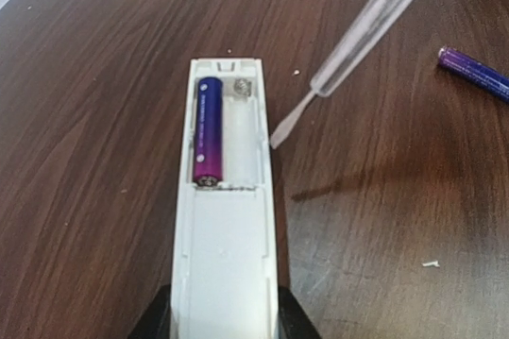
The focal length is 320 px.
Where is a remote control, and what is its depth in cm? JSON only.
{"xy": [227, 259], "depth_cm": 8.4}
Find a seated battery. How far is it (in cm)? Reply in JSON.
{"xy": [209, 130], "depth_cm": 10.8}
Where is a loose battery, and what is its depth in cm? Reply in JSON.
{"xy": [474, 75], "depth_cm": 11.1}
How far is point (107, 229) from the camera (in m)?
0.13
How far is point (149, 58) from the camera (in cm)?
19.2
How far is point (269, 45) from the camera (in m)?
0.17
